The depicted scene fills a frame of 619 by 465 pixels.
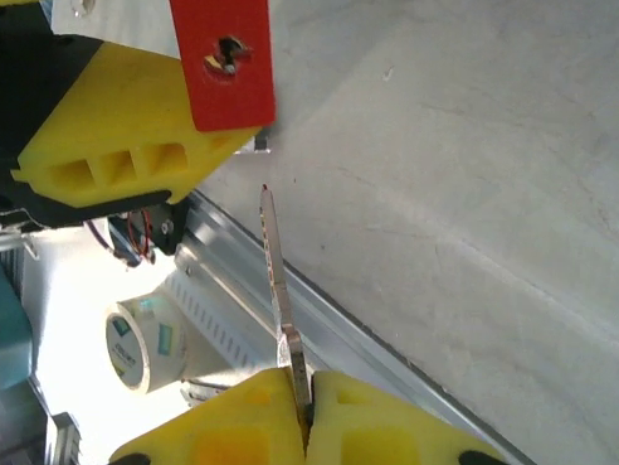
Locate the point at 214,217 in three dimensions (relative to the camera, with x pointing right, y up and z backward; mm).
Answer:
(-87, 14, -452)

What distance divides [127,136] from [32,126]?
0.026 meters

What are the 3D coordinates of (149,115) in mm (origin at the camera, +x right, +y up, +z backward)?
(-41, 30, -125)

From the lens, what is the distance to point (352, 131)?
335mm

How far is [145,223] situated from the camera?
510 mm

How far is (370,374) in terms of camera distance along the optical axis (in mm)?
360

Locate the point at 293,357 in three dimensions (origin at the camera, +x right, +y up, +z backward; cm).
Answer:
(-0.3, -2.1, -8.4)

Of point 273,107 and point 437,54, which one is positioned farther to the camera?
point 437,54

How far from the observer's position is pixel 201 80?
0.360 ft

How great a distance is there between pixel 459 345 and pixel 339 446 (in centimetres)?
26.0

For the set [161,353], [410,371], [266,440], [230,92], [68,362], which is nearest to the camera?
[266,440]

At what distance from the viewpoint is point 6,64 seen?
138 millimetres

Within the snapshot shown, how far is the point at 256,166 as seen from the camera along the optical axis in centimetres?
40.5

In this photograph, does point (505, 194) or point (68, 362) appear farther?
point (68, 362)

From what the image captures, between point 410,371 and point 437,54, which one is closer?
point 437,54

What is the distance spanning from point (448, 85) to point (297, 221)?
0.154 meters

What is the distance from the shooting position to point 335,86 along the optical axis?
0.338m

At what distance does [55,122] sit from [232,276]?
0.332 metres

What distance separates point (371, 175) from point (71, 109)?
0.228 m

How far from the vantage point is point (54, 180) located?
123mm

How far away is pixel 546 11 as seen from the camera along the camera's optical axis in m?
0.245

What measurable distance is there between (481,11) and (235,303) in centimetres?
30.5

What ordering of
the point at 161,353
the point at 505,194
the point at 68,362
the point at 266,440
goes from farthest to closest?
the point at 68,362
the point at 161,353
the point at 505,194
the point at 266,440
